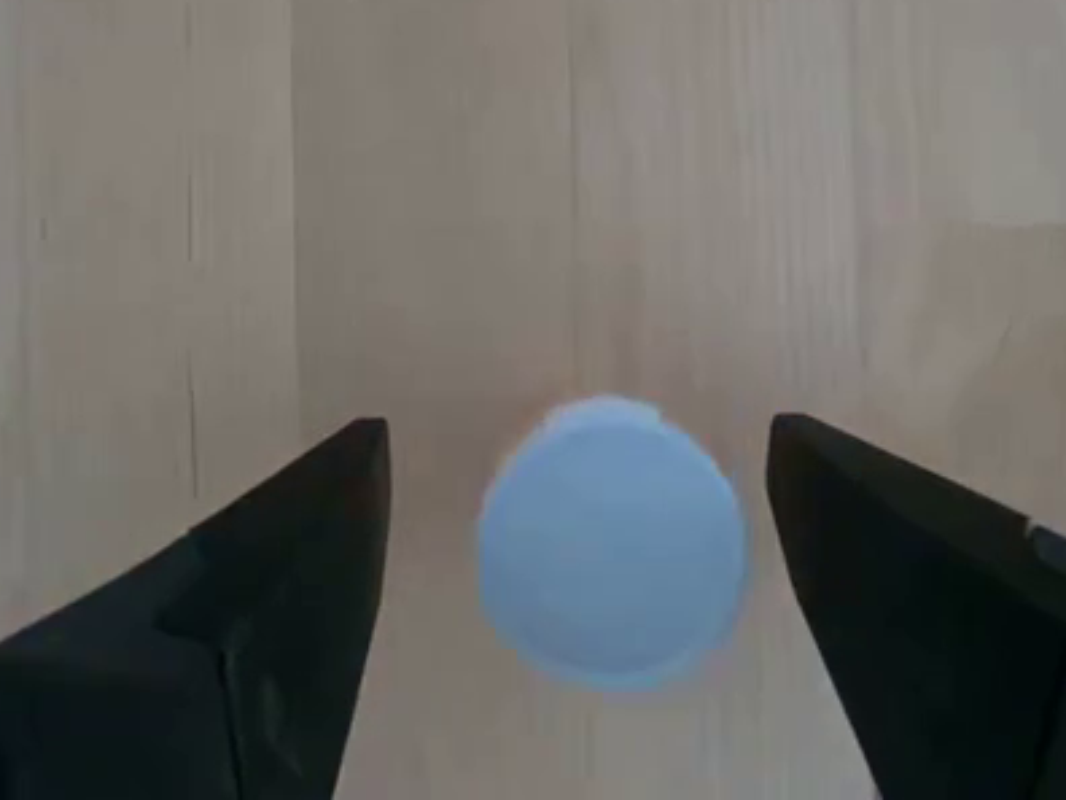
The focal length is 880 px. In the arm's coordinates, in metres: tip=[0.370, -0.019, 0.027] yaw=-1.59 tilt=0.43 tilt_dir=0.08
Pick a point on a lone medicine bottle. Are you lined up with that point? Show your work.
Lone medicine bottle: pixel (612, 542)
Where the gripper would land: (603, 463)
Offset right in the image ≈ -0.001 m
Offset up in the image ≈ -0.005 m
Image right, in the arm's axes = (cos(yaw), sin(yaw)) = (cos(-1.59), sin(-1.59)) = (-0.019, -1.000)
Image up, in the arm's axes = (-sin(yaw), cos(yaw)) = (1.000, -0.019)
Move = offset right · image right + offset up · image up = -0.001 · (-0.019, -1.000) + (-0.005) · (1.000, -0.019) = (-0.005, 0.001) m
New position = tip + move = (0.370, -0.019) + (-0.005, 0.001) = (0.365, -0.018) m
Distance to move = √((-0.005)² + 0.001²) = 0.005 m
Lined up (within 0.02 m)? 0.005 < 0.02, so yes
